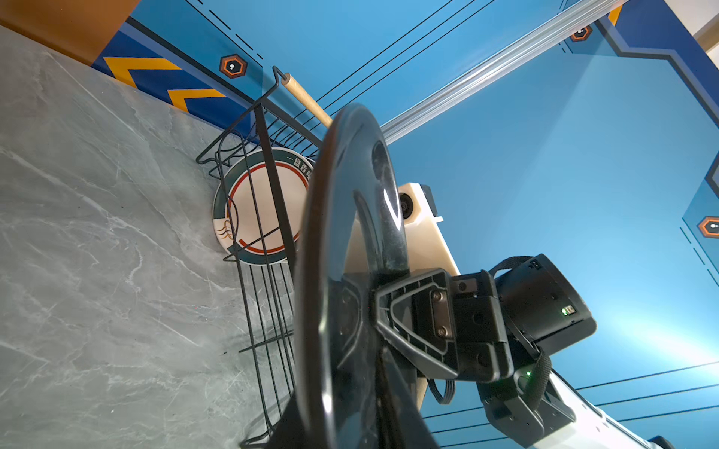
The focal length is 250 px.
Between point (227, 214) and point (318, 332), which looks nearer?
point (318, 332)

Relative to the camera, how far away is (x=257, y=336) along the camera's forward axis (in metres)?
0.393

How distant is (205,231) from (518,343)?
41.4 cm

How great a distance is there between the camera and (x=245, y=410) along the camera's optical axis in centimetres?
33.1

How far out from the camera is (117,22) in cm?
31.8

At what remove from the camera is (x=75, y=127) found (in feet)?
0.941

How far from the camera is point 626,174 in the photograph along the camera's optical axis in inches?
22.72

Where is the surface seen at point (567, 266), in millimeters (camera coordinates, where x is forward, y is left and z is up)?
(607, -526, -104)

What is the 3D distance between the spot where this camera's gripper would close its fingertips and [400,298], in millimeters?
60

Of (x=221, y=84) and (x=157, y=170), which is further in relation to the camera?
(x=221, y=84)

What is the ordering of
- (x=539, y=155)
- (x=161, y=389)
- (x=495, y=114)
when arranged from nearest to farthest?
(x=161, y=389)
(x=539, y=155)
(x=495, y=114)

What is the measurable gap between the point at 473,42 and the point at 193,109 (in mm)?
632

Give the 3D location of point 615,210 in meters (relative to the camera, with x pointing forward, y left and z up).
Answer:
(0.580, -0.612, 0.021)

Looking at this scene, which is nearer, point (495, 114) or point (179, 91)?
point (179, 91)

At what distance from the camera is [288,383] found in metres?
0.406

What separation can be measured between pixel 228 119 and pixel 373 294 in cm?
53.8

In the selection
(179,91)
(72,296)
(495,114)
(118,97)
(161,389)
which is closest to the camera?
(72,296)

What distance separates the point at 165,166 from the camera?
0.368 meters

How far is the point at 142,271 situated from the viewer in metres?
0.290

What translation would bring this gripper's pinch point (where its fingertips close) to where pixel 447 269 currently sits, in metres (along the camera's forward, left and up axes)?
(0.120, -0.083, 0.012)

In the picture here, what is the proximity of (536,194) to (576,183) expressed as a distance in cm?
8.4

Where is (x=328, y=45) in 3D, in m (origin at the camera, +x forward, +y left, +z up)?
(0.464, 0.041, 0.301)

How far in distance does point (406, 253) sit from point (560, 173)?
26.58 inches

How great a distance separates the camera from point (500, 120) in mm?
682

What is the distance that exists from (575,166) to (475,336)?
67.4cm

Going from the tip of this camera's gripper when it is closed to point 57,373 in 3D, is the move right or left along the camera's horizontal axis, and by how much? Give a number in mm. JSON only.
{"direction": "left", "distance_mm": 241}

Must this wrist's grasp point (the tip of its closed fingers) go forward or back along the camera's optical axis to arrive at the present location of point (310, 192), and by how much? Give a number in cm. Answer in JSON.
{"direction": "back", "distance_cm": 2.2}
